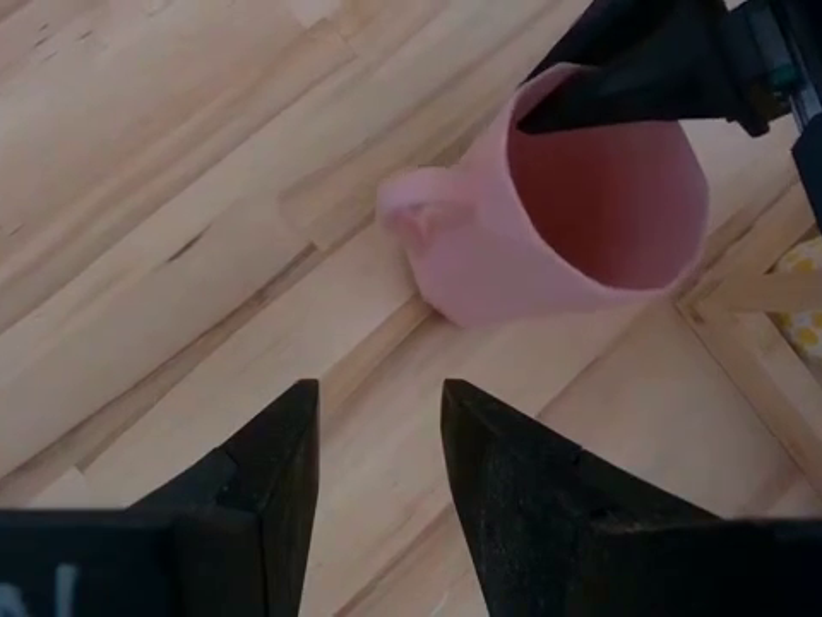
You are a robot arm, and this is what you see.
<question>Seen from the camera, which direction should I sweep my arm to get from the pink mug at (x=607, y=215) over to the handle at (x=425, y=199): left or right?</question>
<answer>Left</answer>
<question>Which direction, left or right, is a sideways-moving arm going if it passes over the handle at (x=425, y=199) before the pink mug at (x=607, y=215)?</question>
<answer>Right</answer>
